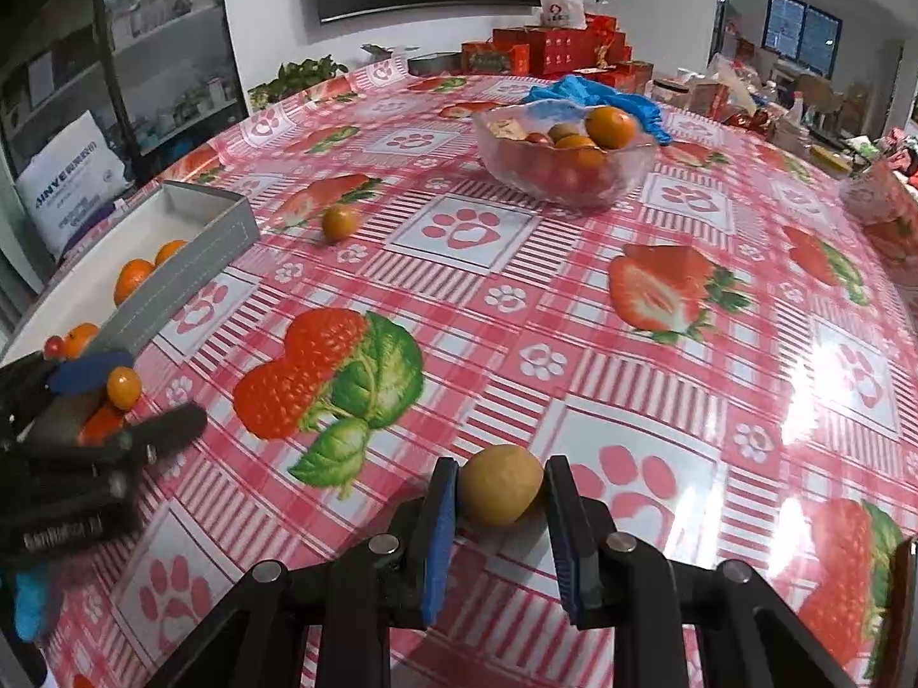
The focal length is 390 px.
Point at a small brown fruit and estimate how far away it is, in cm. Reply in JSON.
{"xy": [502, 485], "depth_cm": 10.7}
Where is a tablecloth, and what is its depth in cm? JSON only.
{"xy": [636, 395], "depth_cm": 15.2}
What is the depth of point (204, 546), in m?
0.110
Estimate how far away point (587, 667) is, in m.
0.092
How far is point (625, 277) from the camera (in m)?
0.197
